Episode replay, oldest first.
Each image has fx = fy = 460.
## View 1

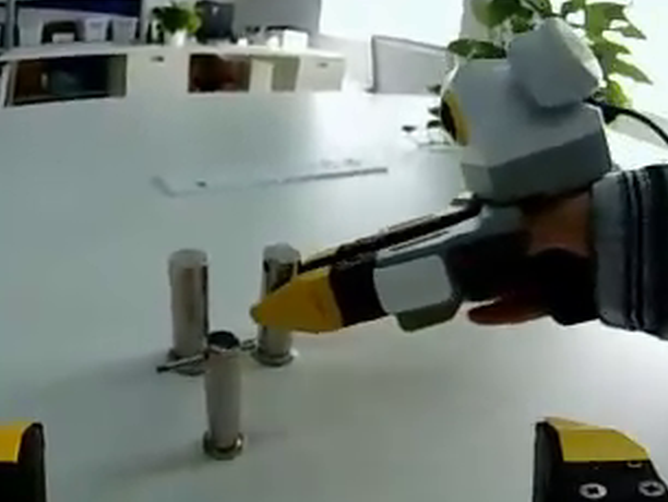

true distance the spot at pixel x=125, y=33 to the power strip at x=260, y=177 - 470.2 centimetres
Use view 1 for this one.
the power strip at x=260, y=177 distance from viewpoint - 51.4 centimetres
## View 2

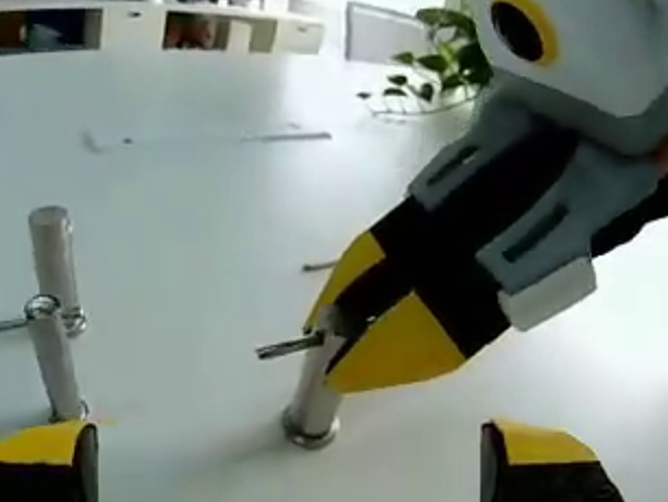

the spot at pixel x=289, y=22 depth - 303.5 centimetres
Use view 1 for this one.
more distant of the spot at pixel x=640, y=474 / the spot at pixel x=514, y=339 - The spot at pixel x=514, y=339
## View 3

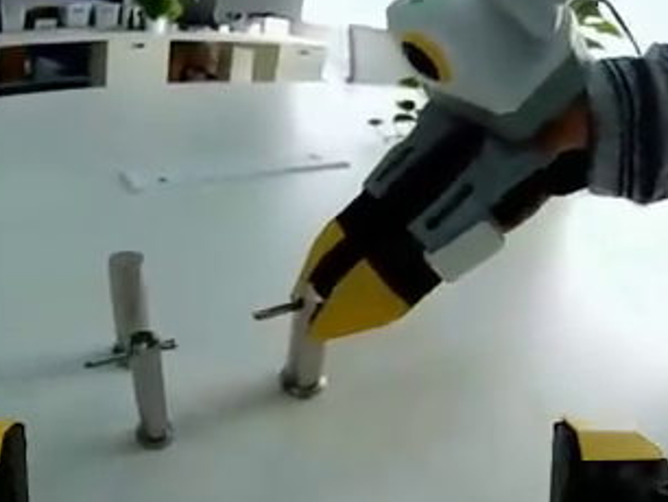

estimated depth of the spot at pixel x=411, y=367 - 28.0 centimetres
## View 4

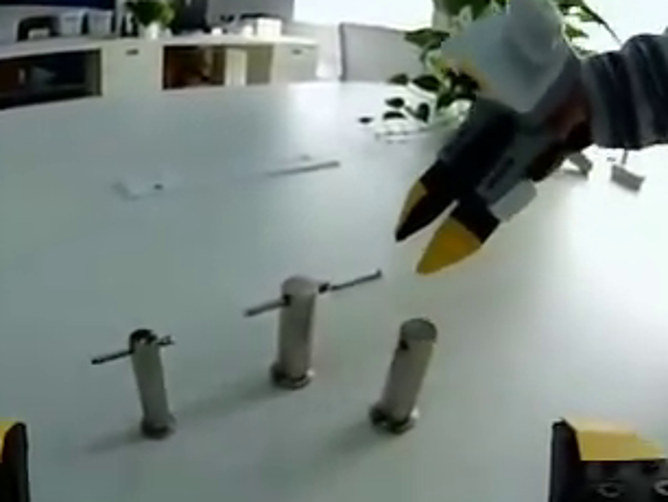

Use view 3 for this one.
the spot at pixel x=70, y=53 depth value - 374.6 centimetres
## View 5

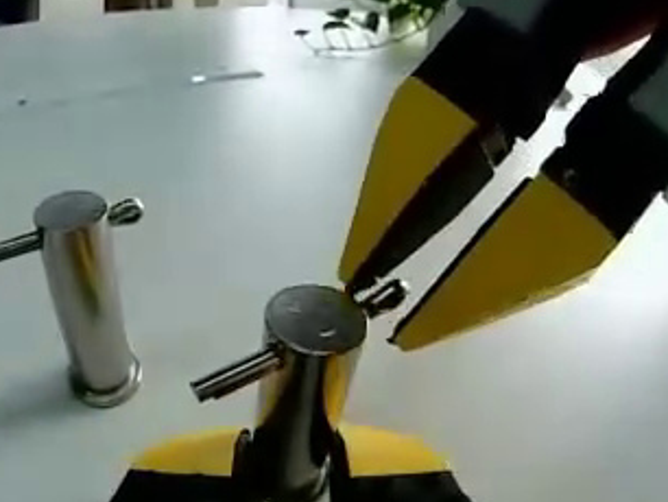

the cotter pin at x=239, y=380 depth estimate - 7.7 centimetres
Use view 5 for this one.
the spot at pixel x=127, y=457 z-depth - 11.4 centimetres
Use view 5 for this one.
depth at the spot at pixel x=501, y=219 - 8.4 centimetres
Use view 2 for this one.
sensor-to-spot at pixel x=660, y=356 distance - 30.3 centimetres
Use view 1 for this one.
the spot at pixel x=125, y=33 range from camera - 411.8 centimetres
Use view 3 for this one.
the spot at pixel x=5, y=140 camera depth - 52.1 centimetres
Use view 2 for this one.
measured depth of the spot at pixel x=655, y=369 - 28.7 centimetres
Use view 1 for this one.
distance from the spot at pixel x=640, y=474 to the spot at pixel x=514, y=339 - 23.2 centimetres
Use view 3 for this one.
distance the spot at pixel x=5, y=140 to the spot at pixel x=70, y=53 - 425.7 centimetres
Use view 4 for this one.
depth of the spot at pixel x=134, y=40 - 242.7 centimetres
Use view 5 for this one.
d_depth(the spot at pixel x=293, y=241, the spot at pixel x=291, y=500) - 10.9 centimetres
